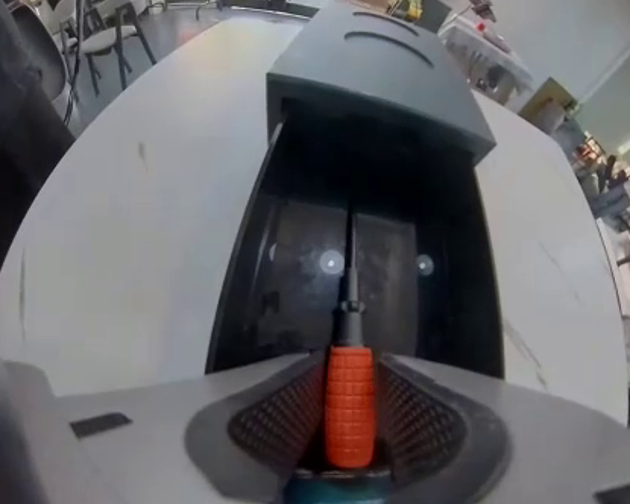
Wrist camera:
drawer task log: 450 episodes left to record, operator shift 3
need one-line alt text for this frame Wrist-camera view of a gripper with an orange-handled tool over an open black drawer on a white table.
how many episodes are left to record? 450 episodes
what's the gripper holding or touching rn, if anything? The gripper has the orange handle of a screwdriver-like tool between its fingers.
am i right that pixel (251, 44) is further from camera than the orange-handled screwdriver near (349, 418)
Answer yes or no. Yes.
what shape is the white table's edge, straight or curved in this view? Curved in this view
